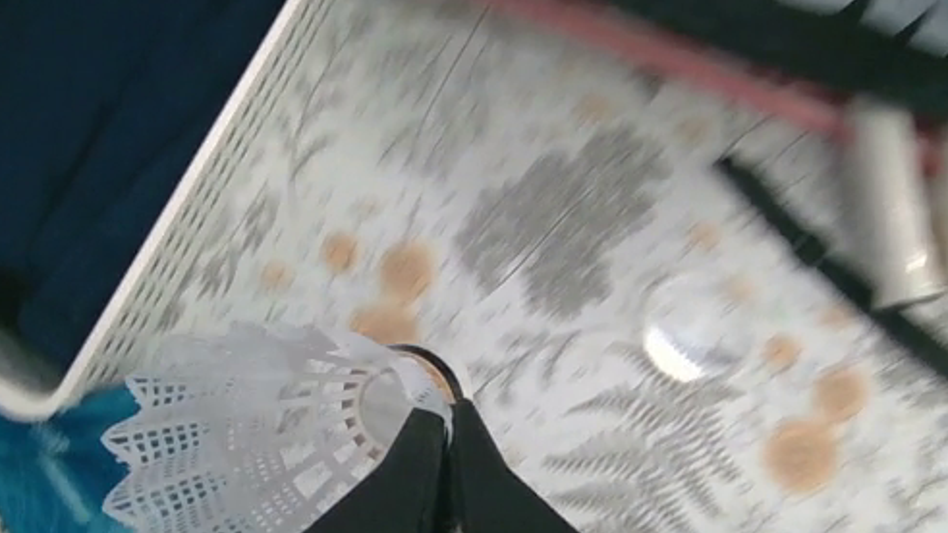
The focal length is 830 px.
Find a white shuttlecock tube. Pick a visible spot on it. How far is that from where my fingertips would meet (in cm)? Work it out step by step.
Where the fingertips would meet: at (449, 410), depth ≈ 14.9 cm
White shuttlecock tube: at (887, 180), depth ≈ 44.1 cm
Forward = object depth − fingertip depth = 44.1 − 14.9 = 29.2 cm
Right of the fingertips ≈ 23.0 cm
Down from the fingertips ≈ -8.6 cm
Straight-line distance = √(forward² + right² + down²) = √(29.2² + 23.0² + (-8.6)²) = 38.2 cm
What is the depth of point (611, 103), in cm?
47.8
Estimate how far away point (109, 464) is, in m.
0.42
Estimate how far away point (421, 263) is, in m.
0.46
